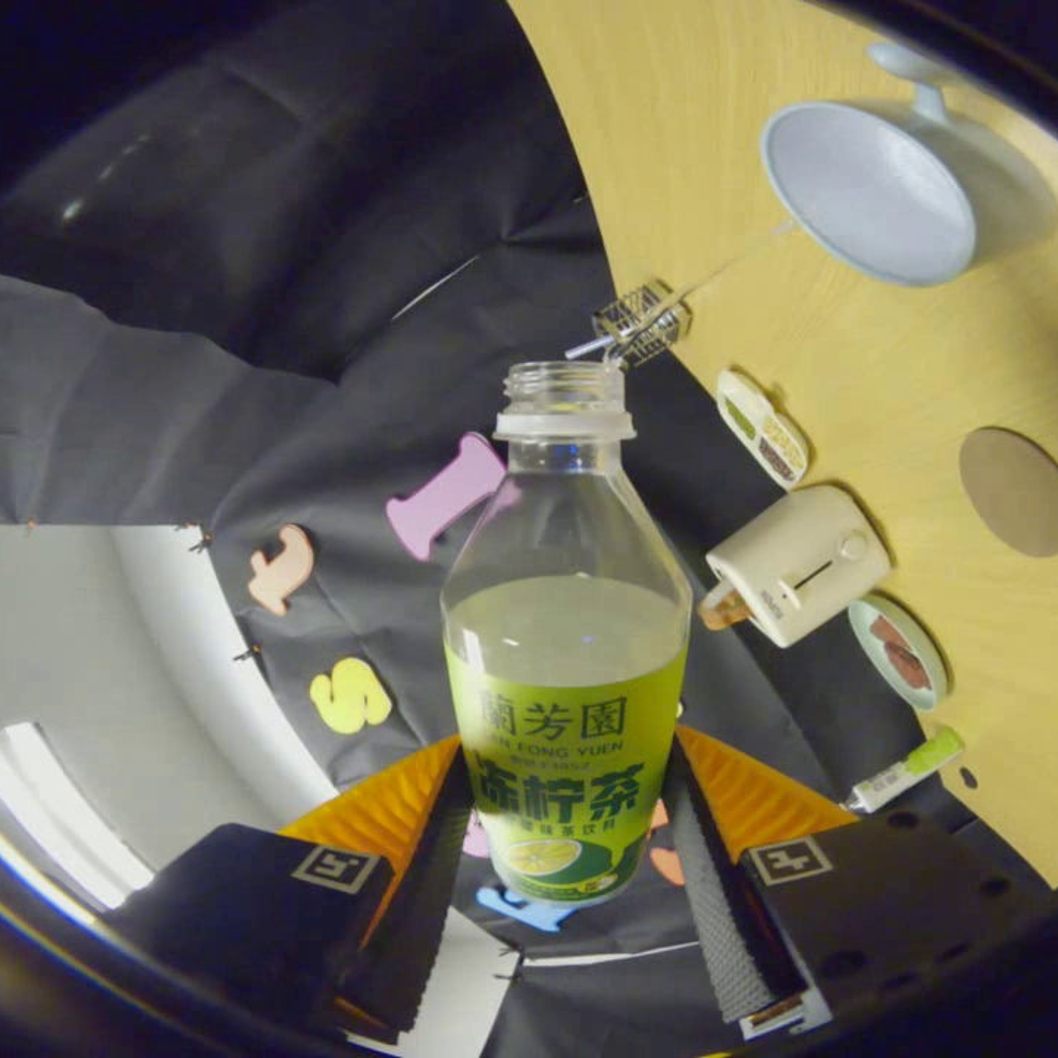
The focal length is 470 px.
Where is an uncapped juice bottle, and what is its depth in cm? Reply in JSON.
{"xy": [565, 645], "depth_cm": 9.1}
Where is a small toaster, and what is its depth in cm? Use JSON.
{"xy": [797, 562], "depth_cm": 48.7}
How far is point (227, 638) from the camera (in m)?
1.181
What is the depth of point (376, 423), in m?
0.965
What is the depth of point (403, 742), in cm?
98.1
